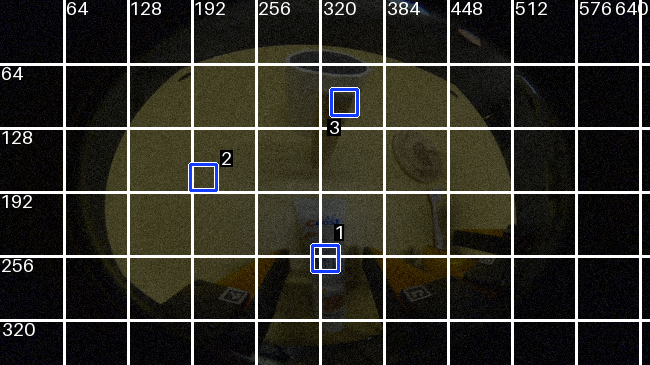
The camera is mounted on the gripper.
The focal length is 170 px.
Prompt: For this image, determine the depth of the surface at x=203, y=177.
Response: 6.7 inches

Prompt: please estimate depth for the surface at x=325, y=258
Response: 5.7 inches

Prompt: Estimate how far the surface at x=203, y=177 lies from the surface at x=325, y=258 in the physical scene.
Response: 7.3 inches

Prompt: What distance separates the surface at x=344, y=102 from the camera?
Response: 3.9 inches

